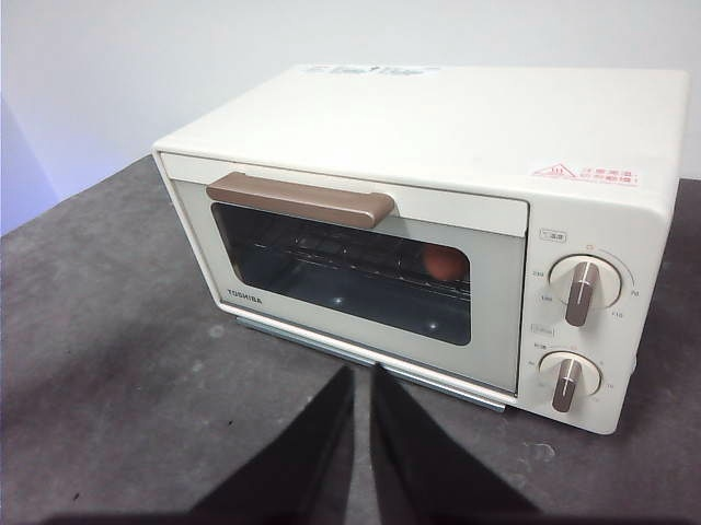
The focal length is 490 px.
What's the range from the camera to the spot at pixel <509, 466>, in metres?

0.350

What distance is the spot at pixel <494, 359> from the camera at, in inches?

13.6

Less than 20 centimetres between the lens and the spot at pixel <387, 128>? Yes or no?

no

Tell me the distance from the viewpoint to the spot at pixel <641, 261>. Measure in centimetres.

24.8

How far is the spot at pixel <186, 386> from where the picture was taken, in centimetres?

45.1

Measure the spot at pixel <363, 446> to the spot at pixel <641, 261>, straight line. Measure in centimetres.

23.7

